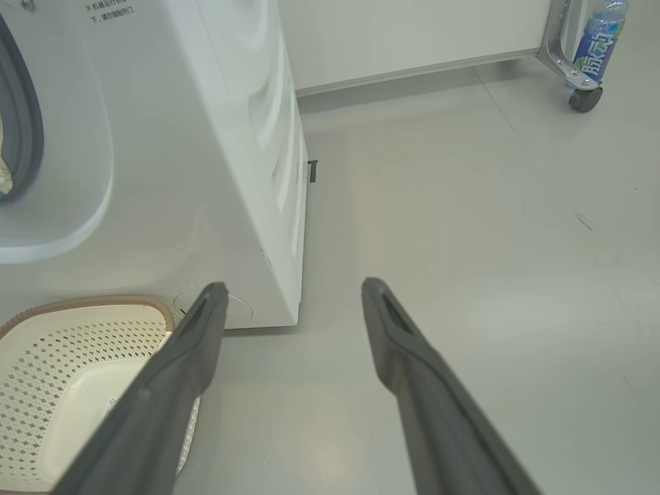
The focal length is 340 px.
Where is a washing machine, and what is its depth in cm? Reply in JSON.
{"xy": [150, 208], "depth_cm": 32.1}
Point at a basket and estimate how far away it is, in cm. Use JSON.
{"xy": [71, 349], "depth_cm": 51.4}
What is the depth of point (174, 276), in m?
0.408
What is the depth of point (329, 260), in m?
0.587
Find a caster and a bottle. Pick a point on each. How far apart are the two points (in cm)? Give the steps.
Caster: at (585, 98), depth ≈ 68.8 cm
Bottle: at (606, 21), depth ≈ 66.4 cm
Difference in the image plane ≈ 16.0 cm
Depth difference = 68.8 - 66.4 = 2.4 cm
Straight-line distance = √(difference in the image plane² + depth difference²) = √(16.0² + 2.4²) = 16.2 cm
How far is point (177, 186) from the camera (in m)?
0.299
